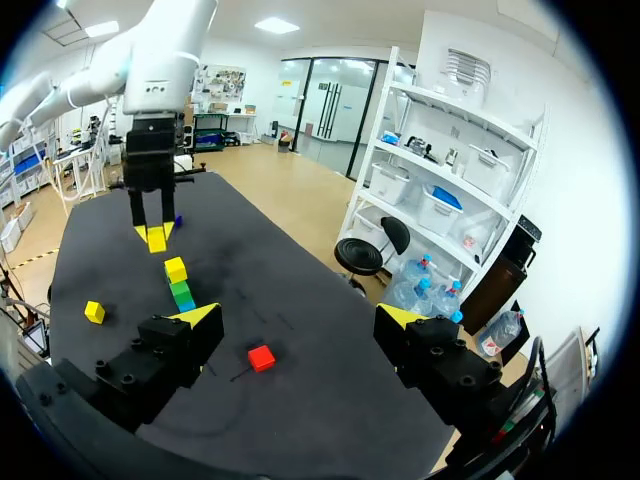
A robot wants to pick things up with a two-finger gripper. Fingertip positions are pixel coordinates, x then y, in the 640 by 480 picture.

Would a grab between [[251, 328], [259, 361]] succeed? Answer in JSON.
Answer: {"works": false, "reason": "finger_hits_object"}

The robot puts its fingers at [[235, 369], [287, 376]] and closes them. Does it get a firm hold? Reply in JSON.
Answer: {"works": false, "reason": "slips"}

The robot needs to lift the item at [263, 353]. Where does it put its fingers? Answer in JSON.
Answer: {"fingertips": [[245, 367], [275, 355]]}

